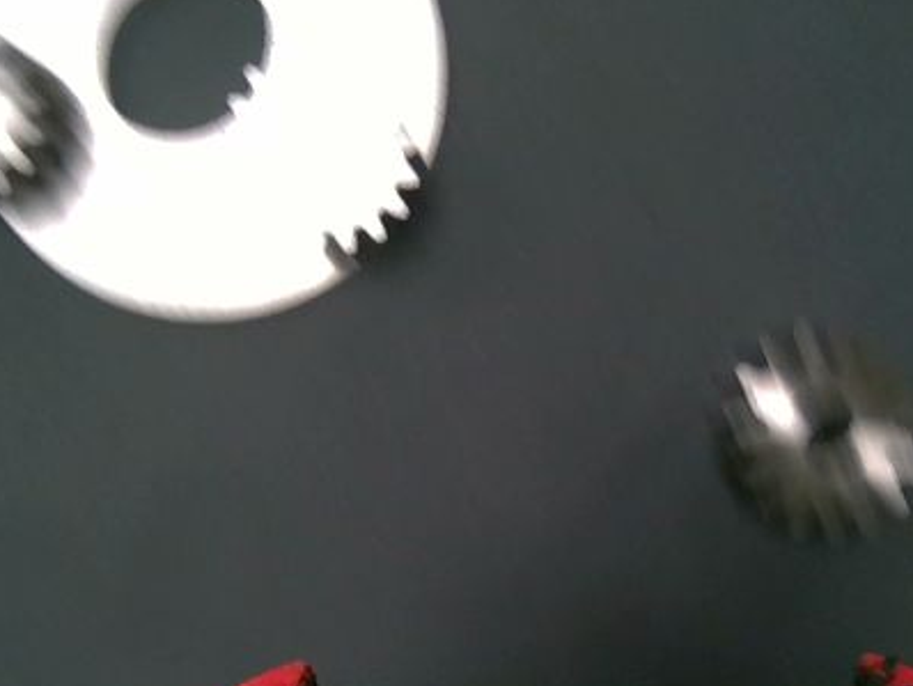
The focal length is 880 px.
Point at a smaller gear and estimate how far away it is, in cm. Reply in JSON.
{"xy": [824, 427], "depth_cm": 22.5}
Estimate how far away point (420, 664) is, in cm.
25.9
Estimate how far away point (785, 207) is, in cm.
24.8
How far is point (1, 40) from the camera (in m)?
0.215
